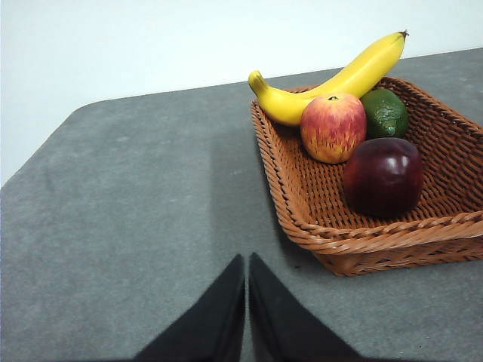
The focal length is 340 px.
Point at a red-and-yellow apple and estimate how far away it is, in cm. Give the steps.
Pixel: (333, 124)
Edge pixels: (333, 93), (333, 163)
Size in pixels = 163 − 93 = 70 px
Actual size ≈ 7.4 cm
Distance = focal length × actual size ÷ size in pixels = 340 × 7.4 ÷ 70 = 35.9 cm
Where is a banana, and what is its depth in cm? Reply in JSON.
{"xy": [284, 105], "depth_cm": 38.9}
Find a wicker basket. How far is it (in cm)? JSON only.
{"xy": [352, 243], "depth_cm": 20.6}
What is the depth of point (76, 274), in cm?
29.1
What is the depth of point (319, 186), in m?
0.345
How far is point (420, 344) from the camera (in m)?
0.211
